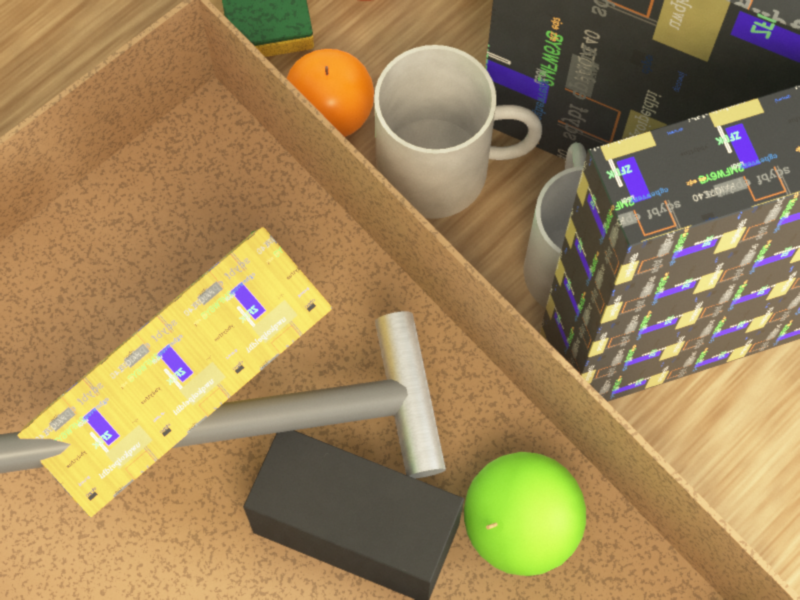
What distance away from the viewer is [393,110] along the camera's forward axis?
1163 millimetres

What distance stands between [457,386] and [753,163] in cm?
34.9

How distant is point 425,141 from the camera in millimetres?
1197

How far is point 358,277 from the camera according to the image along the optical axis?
3.800 ft

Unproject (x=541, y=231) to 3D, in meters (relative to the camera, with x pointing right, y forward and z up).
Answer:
(0.097, 1.059, 0.047)

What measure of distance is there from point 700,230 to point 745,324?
9.13 inches

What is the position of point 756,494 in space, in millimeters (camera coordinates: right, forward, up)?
(255, 1104, -139)

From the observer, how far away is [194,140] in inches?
47.17

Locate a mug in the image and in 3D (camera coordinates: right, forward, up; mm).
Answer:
(441, 117), at (32, 1200, 142)

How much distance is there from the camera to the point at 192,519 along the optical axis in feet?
3.584

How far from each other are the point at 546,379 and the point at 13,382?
389 millimetres

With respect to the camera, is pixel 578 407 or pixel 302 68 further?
pixel 302 68

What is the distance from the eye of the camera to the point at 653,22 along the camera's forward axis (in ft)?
3.206

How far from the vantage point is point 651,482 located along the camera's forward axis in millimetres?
1027

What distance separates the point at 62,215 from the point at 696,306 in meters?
0.491

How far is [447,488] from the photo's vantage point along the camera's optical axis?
110.1 centimetres

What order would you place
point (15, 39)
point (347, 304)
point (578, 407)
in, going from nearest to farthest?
point (578, 407)
point (347, 304)
point (15, 39)

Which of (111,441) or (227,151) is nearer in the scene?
(111,441)
